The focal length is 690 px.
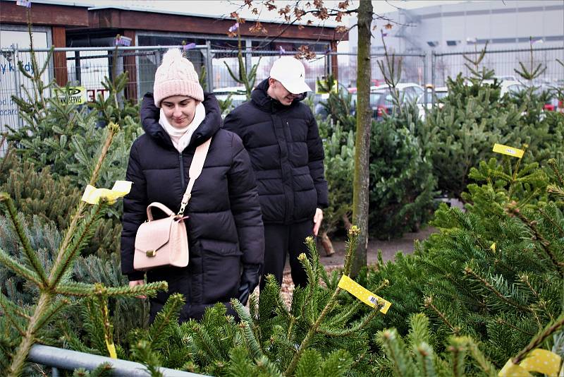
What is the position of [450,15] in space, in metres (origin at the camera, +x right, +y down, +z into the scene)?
(14.32, -14.74, 58.38)

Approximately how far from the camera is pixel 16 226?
4.81 feet

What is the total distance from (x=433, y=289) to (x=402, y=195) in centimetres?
579

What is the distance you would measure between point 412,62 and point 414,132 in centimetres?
749

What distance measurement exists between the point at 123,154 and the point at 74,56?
4.70 m

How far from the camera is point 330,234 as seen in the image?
28.2 ft

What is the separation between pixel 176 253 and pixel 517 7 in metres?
59.9

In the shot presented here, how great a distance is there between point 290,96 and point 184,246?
67.6 inches

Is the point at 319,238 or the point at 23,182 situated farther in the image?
the point at 319,238

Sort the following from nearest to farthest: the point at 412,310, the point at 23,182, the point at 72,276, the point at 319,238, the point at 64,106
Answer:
the point at 412,310, the point at 72,276, the point at 23,182, the point at 64,106, the point at 319,238

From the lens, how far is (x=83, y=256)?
11.8 ft

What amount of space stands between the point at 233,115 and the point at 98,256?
5.14 feet

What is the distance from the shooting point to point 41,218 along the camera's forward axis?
12.7 ft

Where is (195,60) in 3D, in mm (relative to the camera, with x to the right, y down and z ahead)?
(-1173, -1739, 9312)

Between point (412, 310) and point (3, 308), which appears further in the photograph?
point (412, 310)

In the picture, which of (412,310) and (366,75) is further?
(366,75)

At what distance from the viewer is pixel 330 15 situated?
5.53m

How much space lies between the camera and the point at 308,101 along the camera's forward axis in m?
8.50

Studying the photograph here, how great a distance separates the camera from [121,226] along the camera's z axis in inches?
162

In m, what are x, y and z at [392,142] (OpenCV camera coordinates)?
(1.29, -0.53, 8.01)

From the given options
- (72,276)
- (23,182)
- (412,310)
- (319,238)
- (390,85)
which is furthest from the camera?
(390,85)

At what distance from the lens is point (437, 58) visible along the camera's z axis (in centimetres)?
1485

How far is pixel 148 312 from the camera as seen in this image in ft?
10.3
